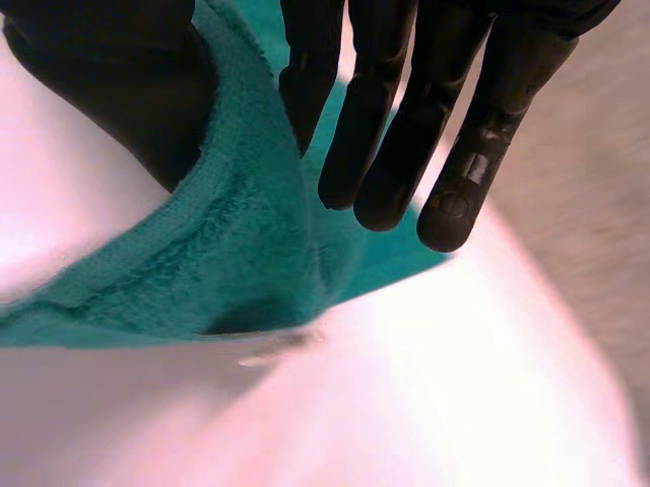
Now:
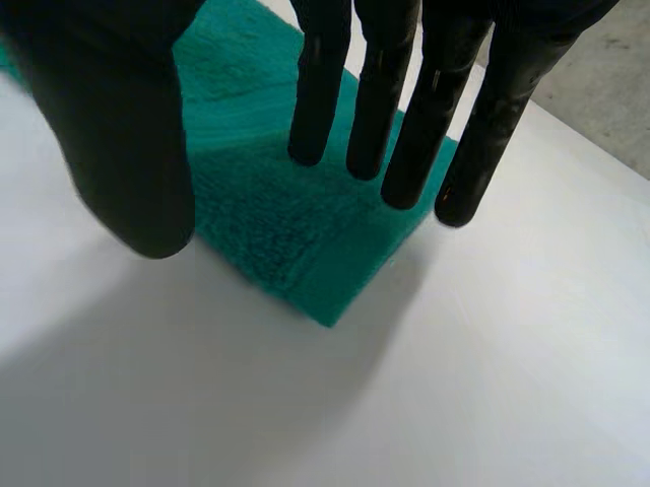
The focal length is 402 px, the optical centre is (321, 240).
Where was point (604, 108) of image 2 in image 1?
[586, 278]
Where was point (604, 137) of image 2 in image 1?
[579, 302]
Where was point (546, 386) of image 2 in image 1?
out of view
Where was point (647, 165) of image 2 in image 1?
[607, 340]
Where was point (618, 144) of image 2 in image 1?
[588, 313]
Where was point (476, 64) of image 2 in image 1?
[489, 199]
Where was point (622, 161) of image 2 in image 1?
[587, 328]
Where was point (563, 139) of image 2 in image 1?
[541, 304]
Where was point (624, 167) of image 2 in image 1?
[586, 337]
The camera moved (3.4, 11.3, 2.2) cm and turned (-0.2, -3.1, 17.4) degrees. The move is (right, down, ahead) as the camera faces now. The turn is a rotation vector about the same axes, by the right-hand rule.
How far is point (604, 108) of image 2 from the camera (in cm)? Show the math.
In image 1: (586, 278)
Lens distortion: small
Corrected for the turn = (586, 278) rotated by (0.2, 3.1, -17.4) degrees = (617, 191)
Disparity in y = 191 - 108 = 83 px
Pixels from centre = 191 - 240 = -49 px
Depth = (focal length * move down - pixels from centre * move ahead) / disparity = (402 * 11.3 - (-49) * 2.2) / 83 = (4542.6 - (-107.8)) / 83 = 4650.4 / 83 = 56.0 cm
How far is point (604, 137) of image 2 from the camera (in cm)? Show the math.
In image 1: (579, 302)
Lens distortion: small
Corrected for the turn = (579, 302) rotated by (0.2, 3.1, -17.4) degrees = (617, 217)
Disparity in y = 217 - 137 = 80 px
Pixels from centre = 217 - 240 = -23 px
Depth = (focal length * move down - pixels from centre * move ahead) / disparity = (402 * 11.3 - (-23) * 2.2) / 80 = (4542.6 - (-50.6)) / 80 = 4593.2 / 80 = 57.4 cm
